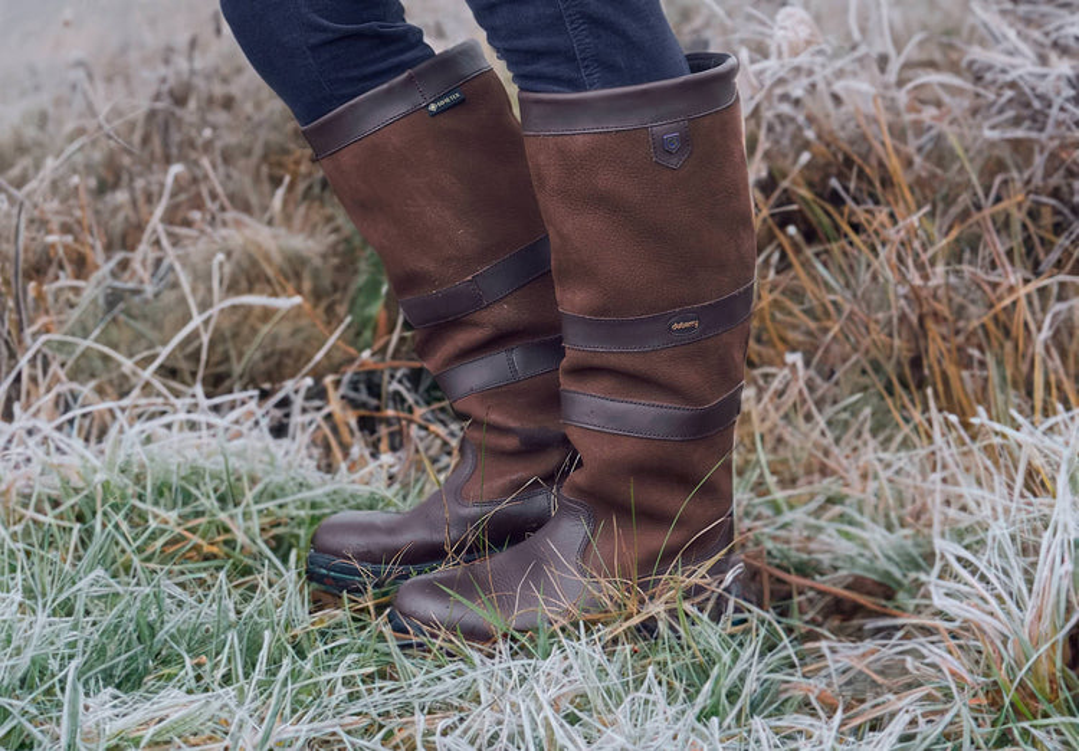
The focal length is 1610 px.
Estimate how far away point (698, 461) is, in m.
1.239
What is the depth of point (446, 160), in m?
1.278
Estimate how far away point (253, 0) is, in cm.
123.9
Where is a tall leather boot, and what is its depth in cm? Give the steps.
Pixel: (629, 351)
Endpoints: (577, 615), (689, 58)
Apparent size = sqrt((689 - 577)^2 + (615 - 58)^2) = 568 px
True size ≈ 42.3 cm
Depth = focal length * true size / apparent size = 1610 * 42.3 / 568 = 119.9 cm
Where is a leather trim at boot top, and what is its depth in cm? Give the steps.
Pixel: (635, 101)
Endpoints: (522, 124), (733, 81)
Apparent size = sqrt((733 - 522)^2 + (124 - 81)^2) = 215 px
True size ≈ 15.0 cm
Depth = focal length * true size / apparent size = 1610 * 15.0 / 215 = 112.3 cm
